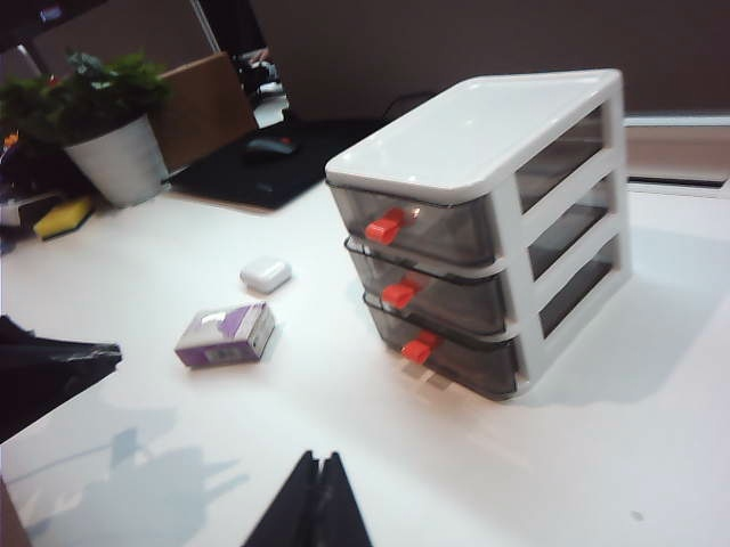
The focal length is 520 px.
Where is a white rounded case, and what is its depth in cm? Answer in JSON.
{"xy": [266, 274], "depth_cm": 54.4}
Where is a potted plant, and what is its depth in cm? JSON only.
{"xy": [107, 124], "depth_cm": 91.4}
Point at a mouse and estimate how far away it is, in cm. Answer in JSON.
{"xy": [268, 144], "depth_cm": 85.7}
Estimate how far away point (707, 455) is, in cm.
27.5
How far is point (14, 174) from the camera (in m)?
1.016
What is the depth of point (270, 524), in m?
0.080
